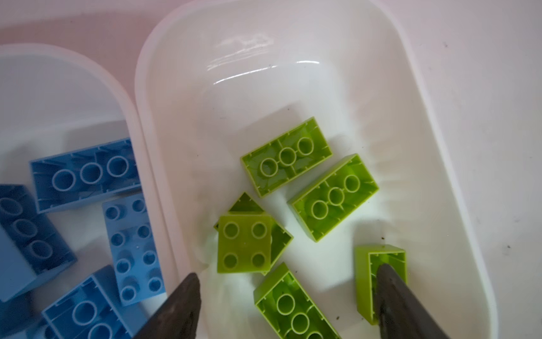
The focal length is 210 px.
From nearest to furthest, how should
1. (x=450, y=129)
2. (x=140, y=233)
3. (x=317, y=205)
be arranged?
(x=140, y=233), (x=317, y=205), (x=450, y=129)

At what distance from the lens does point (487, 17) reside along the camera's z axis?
0.229 meters

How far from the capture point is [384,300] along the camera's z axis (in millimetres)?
85

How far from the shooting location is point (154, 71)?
114 millimetres

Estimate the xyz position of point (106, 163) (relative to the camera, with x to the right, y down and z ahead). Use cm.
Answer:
(-11.0, -0.4, 14.2)

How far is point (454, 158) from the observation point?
0.209m

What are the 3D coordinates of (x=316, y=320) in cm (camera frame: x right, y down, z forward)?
(3.2, 10.0, 15.4)

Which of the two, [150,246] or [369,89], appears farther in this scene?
[369,89]

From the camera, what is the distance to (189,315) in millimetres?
80

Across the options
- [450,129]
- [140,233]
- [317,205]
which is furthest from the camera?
[450,129]

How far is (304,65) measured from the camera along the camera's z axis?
18.5cm

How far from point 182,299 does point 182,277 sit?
29 mm

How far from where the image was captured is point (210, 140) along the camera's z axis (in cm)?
16.9

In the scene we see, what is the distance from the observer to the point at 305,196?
0.530 feet

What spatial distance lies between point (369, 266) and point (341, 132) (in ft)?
0.335

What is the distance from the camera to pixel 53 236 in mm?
144

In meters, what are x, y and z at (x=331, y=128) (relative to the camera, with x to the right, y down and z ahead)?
(0.053, -0.034, 0.188)

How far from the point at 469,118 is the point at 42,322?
1.214 ft

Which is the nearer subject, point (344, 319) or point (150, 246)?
point (150, 246)

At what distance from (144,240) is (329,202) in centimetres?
13.1

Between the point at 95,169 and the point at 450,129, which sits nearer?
the point at 95,169

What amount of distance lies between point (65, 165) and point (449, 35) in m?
0.353
